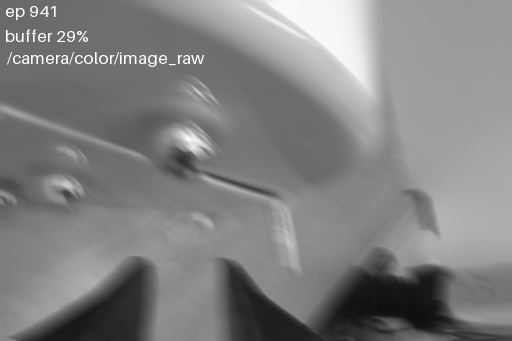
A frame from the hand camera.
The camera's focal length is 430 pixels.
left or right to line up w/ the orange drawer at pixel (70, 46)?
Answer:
Left
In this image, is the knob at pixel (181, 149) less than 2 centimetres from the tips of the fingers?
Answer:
No
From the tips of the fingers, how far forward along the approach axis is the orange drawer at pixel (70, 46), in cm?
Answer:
0.5 centimetres
